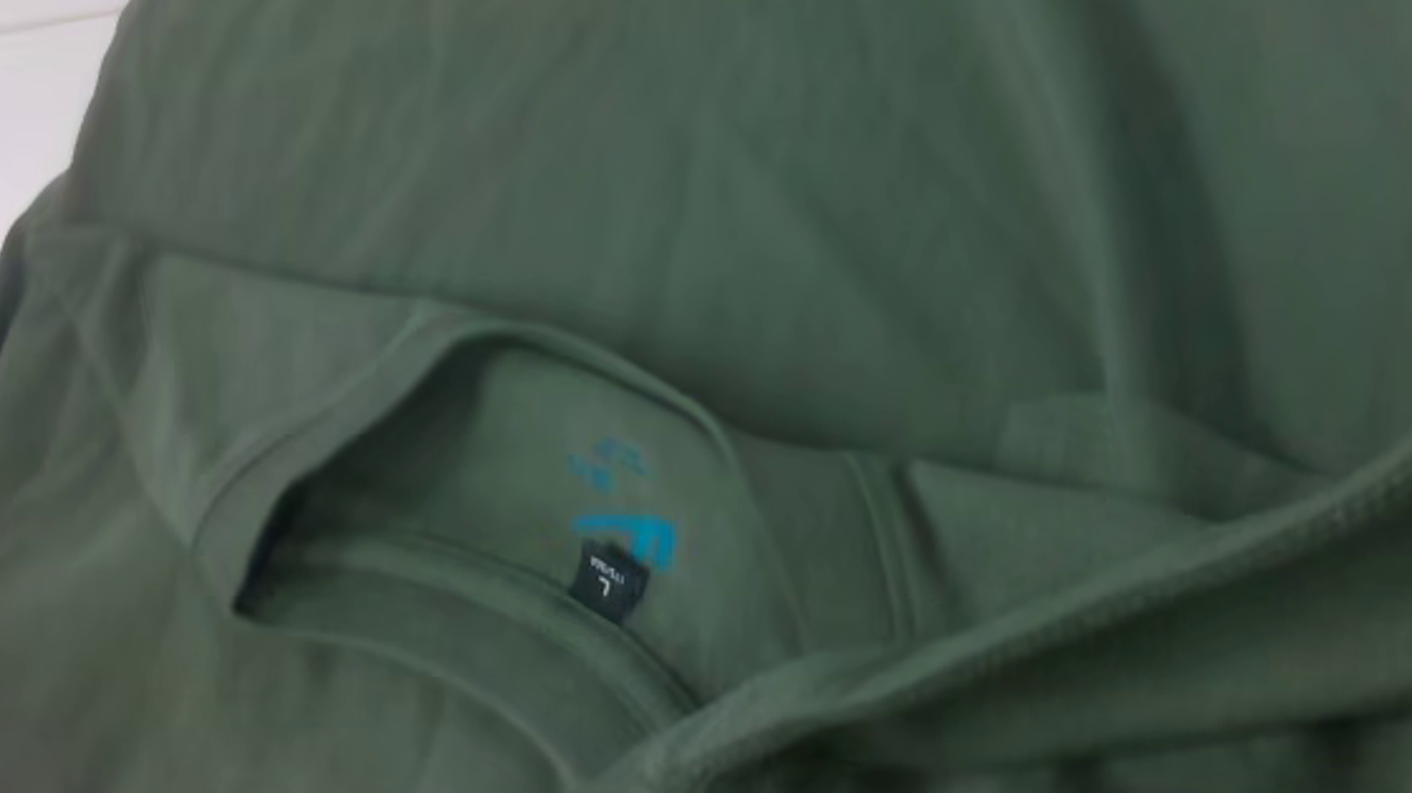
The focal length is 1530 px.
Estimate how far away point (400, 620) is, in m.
0.361
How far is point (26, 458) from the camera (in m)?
0.446
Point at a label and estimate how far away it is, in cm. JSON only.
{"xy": [610, 582], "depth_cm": 33.6}
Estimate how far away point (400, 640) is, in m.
0.358
